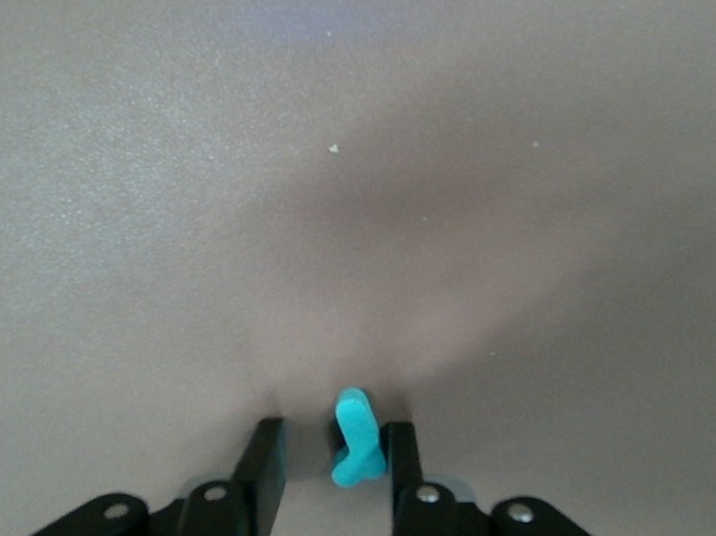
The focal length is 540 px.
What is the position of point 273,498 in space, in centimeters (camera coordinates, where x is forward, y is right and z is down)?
(14.5, -2.3, 6.2)

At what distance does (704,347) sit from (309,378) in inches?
4.45

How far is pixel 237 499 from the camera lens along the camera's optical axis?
0.117 m

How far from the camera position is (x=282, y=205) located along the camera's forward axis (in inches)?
5.67

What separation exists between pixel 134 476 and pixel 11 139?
0.100 metres

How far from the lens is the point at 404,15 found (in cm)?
13.4

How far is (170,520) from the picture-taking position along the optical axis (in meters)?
0.118

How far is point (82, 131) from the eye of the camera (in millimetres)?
142

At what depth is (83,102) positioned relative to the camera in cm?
14.0

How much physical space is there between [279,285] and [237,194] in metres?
0.027

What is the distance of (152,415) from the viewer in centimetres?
15.6

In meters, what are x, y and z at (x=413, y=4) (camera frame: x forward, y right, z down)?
(0.134, 0.014, -0.067)

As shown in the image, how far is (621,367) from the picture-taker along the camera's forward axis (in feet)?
0.493

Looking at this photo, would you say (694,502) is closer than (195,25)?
No

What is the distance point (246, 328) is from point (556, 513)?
0.295 ft

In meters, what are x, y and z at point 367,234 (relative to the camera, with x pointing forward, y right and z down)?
(0.145, 0.003, -0.009)

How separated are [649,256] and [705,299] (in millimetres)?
21

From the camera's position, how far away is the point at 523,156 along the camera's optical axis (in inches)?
5.51

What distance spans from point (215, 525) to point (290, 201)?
79 mm

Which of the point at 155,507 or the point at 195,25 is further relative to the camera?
the point at 155,507
